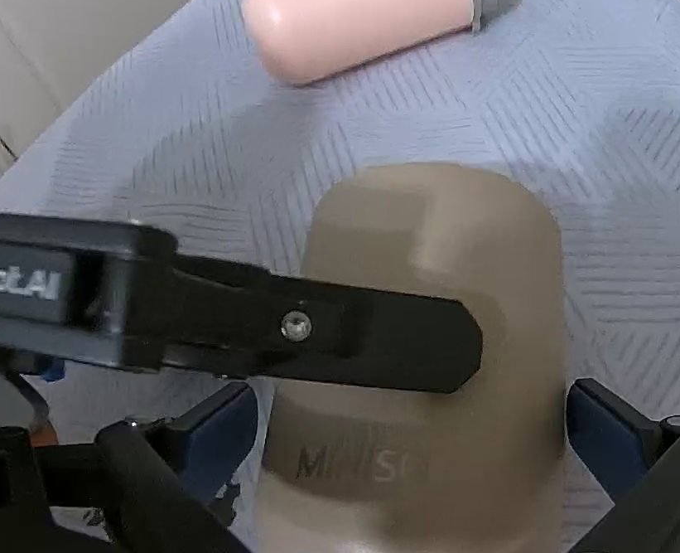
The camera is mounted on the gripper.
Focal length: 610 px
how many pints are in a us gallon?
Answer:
there are 8 pints in a us gallon.
farther from camera: point (344, 247) or the tan MINISO cup at (475, 452)?
Answer:
point (344, 247)
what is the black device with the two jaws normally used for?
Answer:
it's used for grabbing and holding objects.
Give me the range from the camera to point (171, 278). [centimetres] No need to be exact.
Answer:
8 cm
Estimate the distance that separates the tan MINISO cup at (475, 452) and point (171, 278). [centimetres] No need to be exact.
Answer:
6 cm
How far off is point (197, 436) from whoever took this picture in centimetres? No need to be exact.
Answer:
10 cm
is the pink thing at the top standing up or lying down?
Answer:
lying on its side
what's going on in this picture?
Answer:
a black robot gripper is reaching over a smooth tan object on a patterned light blue-grey cloth, with a pink item lying nearby.
